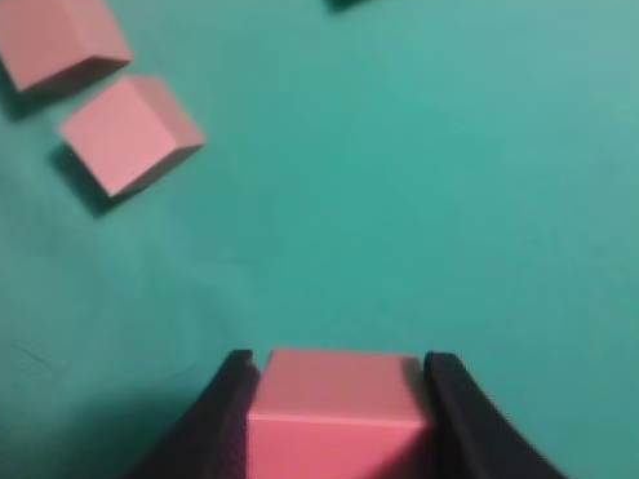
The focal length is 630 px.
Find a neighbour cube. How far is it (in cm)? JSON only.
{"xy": [58, 39], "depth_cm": 21.3}
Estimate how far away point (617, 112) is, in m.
0.23
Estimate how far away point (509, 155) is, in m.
0.23
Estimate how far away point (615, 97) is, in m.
0.22
